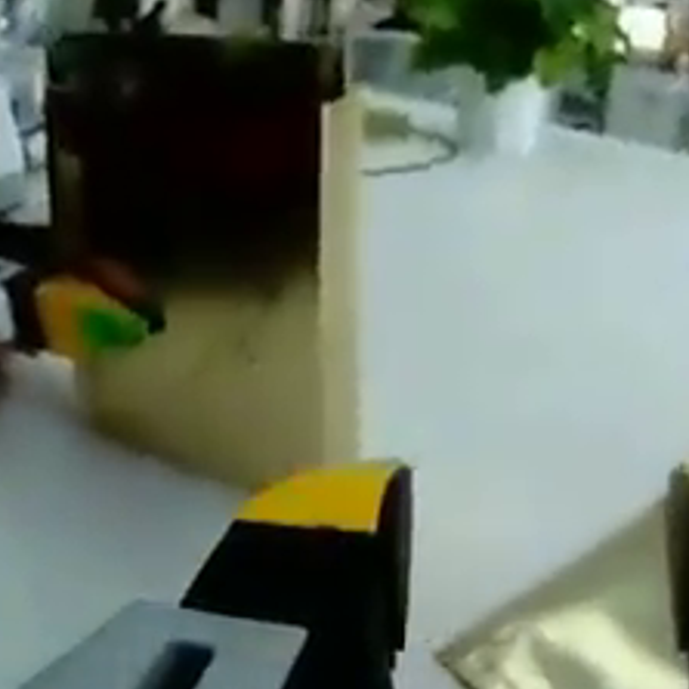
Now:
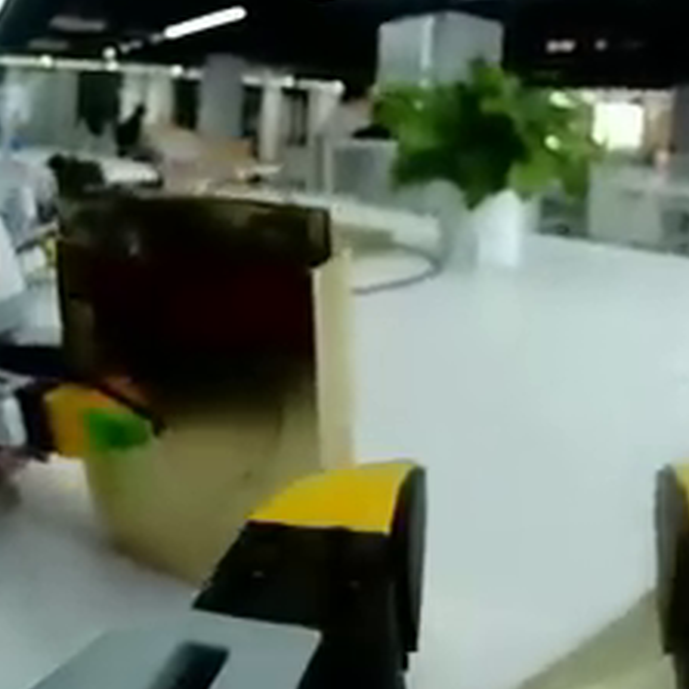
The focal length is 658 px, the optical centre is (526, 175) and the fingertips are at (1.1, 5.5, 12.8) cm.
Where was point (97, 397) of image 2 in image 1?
[92, 292]
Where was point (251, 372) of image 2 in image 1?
[251, 253]
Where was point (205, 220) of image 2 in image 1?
[205, 52]
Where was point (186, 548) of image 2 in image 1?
[178, 423]
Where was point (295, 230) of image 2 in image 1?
[303, 67]
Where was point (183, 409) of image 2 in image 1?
[180, 285]
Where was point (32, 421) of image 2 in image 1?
[22, 315]
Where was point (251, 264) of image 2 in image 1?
[256, 95]
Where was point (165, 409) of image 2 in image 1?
[162, 295]
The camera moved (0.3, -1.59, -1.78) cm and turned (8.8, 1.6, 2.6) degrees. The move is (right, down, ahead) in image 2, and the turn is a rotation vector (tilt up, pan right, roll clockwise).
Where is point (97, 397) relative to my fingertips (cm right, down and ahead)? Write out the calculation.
Same point in image 1: (92, 292)
Lens distortion: too large to triangulate
Estimated depth ≈ 20.9 cm
Right of the camera ≈ -17.1 cm
Down from the camera ≈ 8.8 cm
From the fingertips = (right, down, depth) - fingertips = (-17.1, 8.8, 20.9) - (1.1, 5.5, 12.8) = (-18.2, 3.3, 8.1) cm
If I closed now, would that point be between the fingertips? no
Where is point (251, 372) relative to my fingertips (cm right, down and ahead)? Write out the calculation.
Same point in image 1: (251, 253)
Lens distortion: too large to triangulate
Estimated depth ≈ 21.2 cm
Right of the camera ≈ -9.8 cm
Down from the camera ≈ 7.0 cm
From the fingertips = (right, down, depth) - fingertips = (-9.8, 7.0, 21.2) - (1.1, 5.5, 12.8) = (-10.9, 1.5, 8.4) cm
If I closed now, would that point be between the fingertips? no
